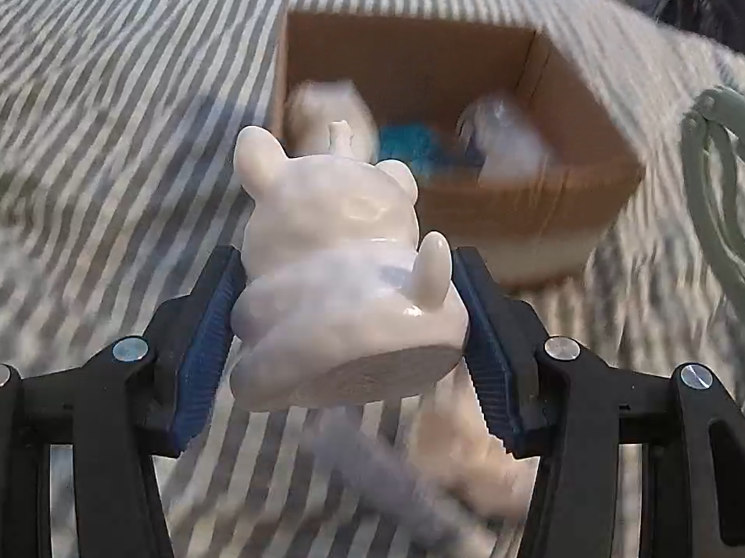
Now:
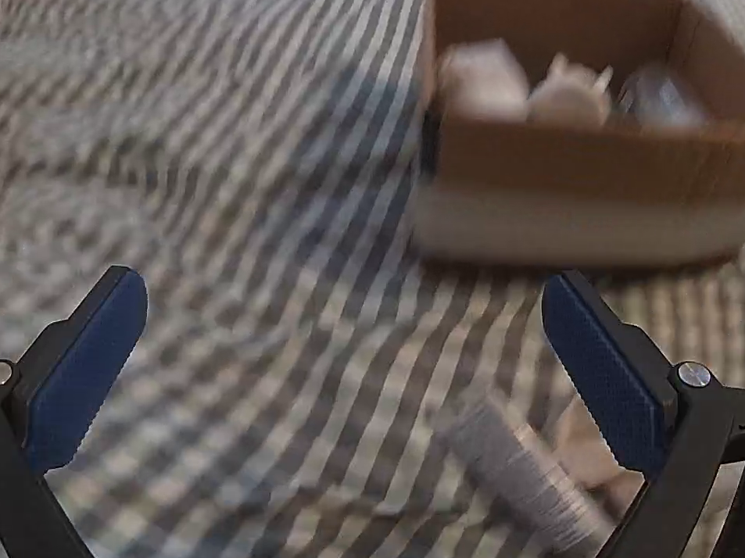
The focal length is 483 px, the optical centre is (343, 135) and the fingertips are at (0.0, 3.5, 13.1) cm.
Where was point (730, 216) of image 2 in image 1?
[567, 244]
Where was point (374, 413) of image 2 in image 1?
[246, 432]
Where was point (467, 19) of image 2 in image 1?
[319, 55]
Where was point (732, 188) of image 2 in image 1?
[565, 222]
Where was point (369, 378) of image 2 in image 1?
[238, 402]
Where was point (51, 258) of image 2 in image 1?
out of view
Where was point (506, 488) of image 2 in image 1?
[368, 491]
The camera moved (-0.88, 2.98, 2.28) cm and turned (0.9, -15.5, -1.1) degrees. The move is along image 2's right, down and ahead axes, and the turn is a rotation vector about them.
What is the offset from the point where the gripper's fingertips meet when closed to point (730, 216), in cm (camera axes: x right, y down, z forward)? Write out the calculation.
Match in image 1: (567, 244)
Lens distortion: too large to triangulate
Depth by eye ≈ 19.7 cm
Right of the camera ≈ 21.1 cm
Down from the camera ≈ 4.5 cm
Offset = (right, down, depth) - fingertips = (21.1, 4.5, 19.7) - (0.0, 3.5, 13.1) = (21.1, 1.0, 6.6) cm
Would the fingertips close on that exact spot? no
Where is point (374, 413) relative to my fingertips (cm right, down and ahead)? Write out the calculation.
Match in image 1: (246, 432)
Lens distortion: too large to triangulate
Depth by eye ≈ 18.1 cm
Right of the camera ≈ 1.3 cm
Down from the camera ≈ 11.8 cm
Offset = (right, down, depth) - fingertips = (1.3, 11.8, 18.1) - (0.0, 3.5, 13.1) = (1.3, 8.3, 5.0) cm
Would the fingertips close on that exact spot? no
